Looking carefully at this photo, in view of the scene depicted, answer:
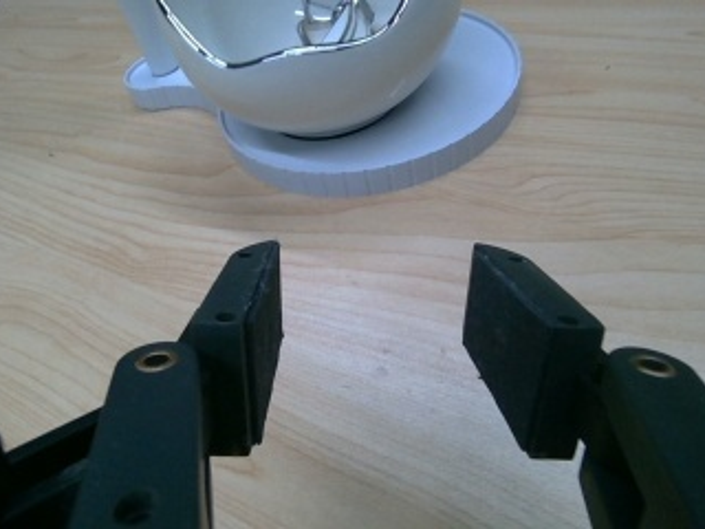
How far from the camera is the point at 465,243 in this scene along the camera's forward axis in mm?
199

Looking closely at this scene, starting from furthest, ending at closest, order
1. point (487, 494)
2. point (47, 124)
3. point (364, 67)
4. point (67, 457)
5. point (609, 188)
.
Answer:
point (47, 124)
point (609, 188)
point (364, 67)
point (487, 494)
point (67, 457)

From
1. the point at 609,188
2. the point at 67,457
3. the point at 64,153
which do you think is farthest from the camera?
the point at 64,153

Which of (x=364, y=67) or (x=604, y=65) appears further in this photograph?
(x=604, y=65)

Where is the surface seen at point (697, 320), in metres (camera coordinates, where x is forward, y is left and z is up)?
(0.163, -0.115, -0.019)

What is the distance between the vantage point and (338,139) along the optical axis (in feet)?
0.768

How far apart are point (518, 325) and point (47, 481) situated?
75 mm

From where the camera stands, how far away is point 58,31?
17.34 inches

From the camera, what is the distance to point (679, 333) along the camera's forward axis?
16.1cm

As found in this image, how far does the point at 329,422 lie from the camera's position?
160 mm

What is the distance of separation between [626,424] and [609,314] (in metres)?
0.119

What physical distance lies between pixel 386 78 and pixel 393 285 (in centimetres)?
8.4

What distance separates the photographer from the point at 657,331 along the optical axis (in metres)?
0.163

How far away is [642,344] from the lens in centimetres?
16.0

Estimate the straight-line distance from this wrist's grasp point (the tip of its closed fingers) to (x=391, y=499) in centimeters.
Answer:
6.9

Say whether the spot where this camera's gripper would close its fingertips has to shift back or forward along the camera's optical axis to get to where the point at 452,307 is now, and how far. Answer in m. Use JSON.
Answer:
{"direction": "forward", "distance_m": 0.068}

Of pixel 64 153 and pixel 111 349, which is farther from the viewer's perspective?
pixel 64 153

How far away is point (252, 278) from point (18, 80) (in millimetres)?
424

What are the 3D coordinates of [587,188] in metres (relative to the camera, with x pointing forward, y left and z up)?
(0.207, -0.100, 0.033)

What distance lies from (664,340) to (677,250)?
41mm

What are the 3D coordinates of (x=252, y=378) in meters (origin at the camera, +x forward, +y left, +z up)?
(0.077, 0.016, -0.018)

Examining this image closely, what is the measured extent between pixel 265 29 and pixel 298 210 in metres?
0.112

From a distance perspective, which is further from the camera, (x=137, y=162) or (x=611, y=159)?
(x=137, y=162)

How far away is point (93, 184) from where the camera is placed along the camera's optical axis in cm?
27.1

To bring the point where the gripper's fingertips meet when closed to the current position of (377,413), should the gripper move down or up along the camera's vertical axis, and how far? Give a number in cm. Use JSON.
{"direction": "down", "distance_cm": 4.1}

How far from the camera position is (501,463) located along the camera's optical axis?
14.4 cm

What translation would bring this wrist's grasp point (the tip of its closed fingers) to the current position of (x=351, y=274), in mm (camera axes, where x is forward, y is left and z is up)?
(85, 5, 4)
